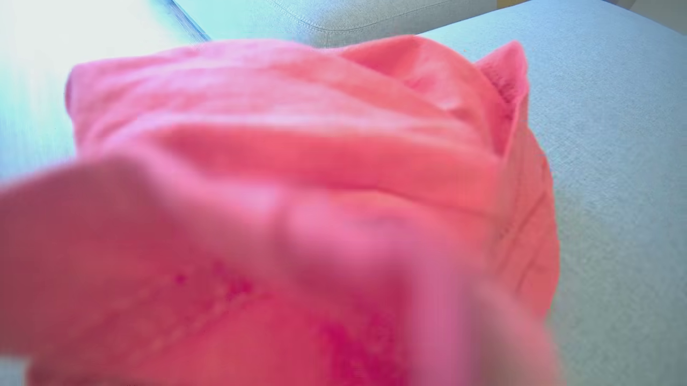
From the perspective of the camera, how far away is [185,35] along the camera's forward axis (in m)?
1.01

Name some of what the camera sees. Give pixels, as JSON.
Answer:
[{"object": "seat", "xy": [617, 161]}]

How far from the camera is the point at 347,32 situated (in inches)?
16.49

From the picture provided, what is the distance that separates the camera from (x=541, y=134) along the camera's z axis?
255mm
